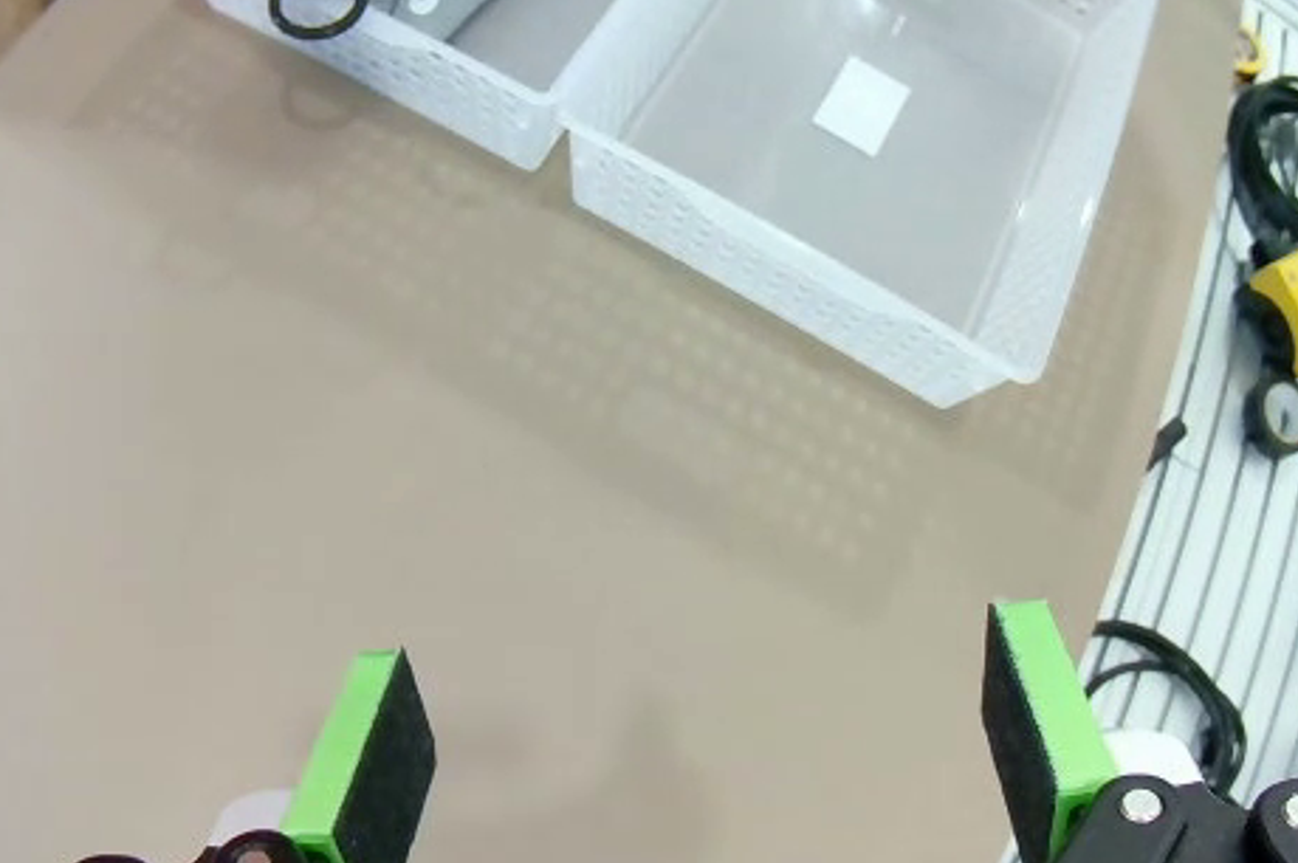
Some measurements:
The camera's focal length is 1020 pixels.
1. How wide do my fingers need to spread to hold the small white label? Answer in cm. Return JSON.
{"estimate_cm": 3.5}
